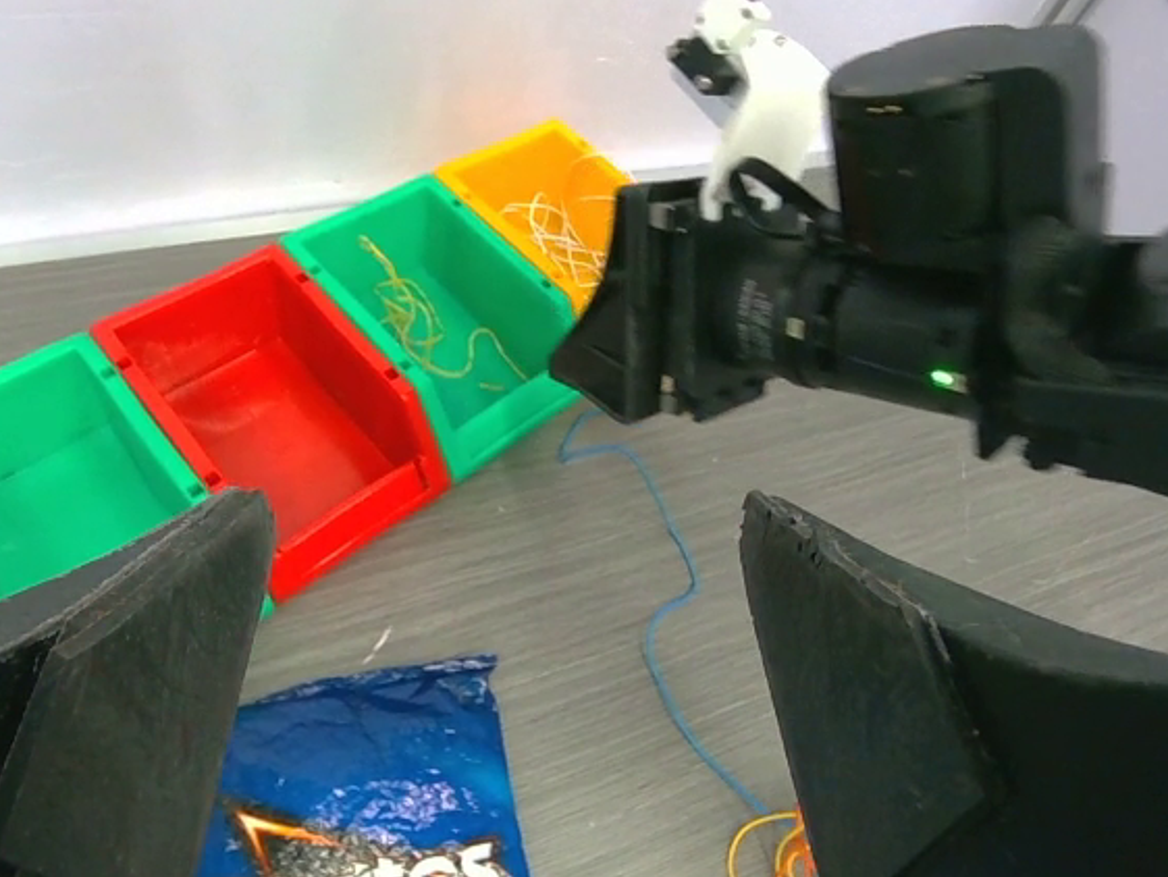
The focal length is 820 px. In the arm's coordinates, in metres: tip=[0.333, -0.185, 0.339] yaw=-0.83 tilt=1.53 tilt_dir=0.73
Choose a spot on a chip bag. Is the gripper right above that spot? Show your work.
Chip bag: at (366, 786)
Going straight down, the gripper lands at: (418, 826)
Error right in the image ≈ -0.025 m
Error up in the image ≈ 0.016 m
Image right, in the arm's axes = (cos(yaw), sin(yaw)) = (cos(-0.83), sin(-0.83)) = (0.675, -0.738)
Image up, in the arm's axes = (-sin(yaw), cos(yaw)) = (0.738, 0.675)
Move = error right · image right + error up · image up = -0.025 · (0.675, -0.738) + 0.016 · (0.738, 0.675) = (-0.005, 0.029) m
Goal = tip + move = (0.333, -0.185) + (-0.005, 0.029) = (0.328, -0.156) m
Distance to move = √((-0.005)² + 0.029²) = 0.029 m
Lined up (within 0.02 m)? 0.029 ≥ 0.02, so no
